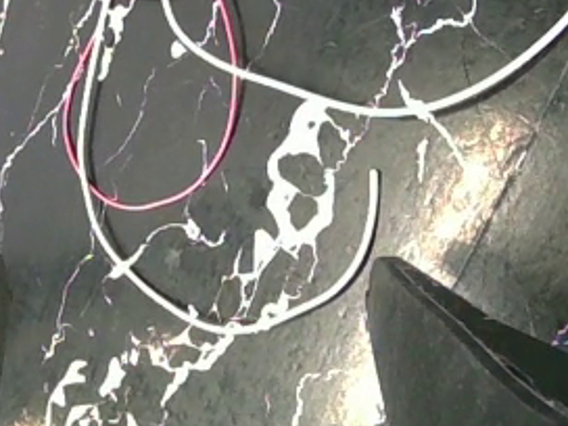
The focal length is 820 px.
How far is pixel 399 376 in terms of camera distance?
131mm

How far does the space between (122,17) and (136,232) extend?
0.242 feet

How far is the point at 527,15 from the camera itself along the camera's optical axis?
19.9 centimetres

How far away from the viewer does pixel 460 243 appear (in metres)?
0.208

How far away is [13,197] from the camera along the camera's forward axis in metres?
0.303

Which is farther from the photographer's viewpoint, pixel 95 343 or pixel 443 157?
pixel 95 343

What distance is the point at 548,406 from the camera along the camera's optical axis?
0.277 feet

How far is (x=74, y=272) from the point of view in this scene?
0.930ft

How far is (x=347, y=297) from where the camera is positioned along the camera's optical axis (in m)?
0.225

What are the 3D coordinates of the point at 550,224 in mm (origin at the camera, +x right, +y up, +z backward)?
(61, -2, -196)

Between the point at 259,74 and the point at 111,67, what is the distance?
6.3 centimetres

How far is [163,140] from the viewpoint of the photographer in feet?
0.859

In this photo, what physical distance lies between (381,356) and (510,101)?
85 mm

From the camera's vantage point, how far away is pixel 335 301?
227mm

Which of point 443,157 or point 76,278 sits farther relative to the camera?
point 76,278

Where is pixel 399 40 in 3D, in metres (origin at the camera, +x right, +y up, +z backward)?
(0.030, 0.045, -0.217)

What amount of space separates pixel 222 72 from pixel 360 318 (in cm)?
8.5

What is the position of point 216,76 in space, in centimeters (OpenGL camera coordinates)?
(-2.1, 4.2, -25.0)
